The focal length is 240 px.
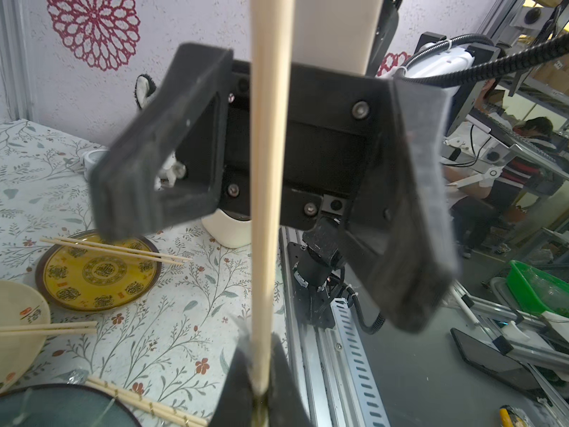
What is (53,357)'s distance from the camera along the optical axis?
0.776 ft

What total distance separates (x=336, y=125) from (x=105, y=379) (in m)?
0.33

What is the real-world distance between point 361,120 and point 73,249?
0.44 metres

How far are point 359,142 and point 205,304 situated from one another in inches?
13.40

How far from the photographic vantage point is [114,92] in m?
0.58

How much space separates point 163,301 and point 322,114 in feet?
1.14

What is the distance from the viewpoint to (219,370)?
0.29 metres

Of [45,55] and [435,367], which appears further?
[45,55]

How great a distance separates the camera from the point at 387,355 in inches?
16.82

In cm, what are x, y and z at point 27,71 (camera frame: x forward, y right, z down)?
(53.3, -63.3, -33.0)

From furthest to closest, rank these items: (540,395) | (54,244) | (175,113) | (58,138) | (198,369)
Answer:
1. (58,138)
2. (540,395)
3. (54,244)
4. (198,369)
5. (175,113)

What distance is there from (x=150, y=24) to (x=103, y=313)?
22.74 inches

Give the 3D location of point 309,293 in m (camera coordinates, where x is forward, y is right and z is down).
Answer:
(0.448, 0.044, 0.138)

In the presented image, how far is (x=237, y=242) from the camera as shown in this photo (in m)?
0.47

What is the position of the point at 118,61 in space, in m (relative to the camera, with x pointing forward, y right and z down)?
(0.546, -0.403, -0.347)

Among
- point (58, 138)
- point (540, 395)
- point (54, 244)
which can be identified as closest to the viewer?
point (54, 244)

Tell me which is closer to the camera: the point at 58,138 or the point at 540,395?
the point at 540,395

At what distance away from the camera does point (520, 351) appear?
0.57 metres

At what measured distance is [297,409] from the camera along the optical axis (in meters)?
0.06

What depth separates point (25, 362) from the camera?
21.9 cm

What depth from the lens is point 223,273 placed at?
420 mm

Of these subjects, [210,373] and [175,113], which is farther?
[210,373]

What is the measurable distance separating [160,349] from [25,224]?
294 millimetres
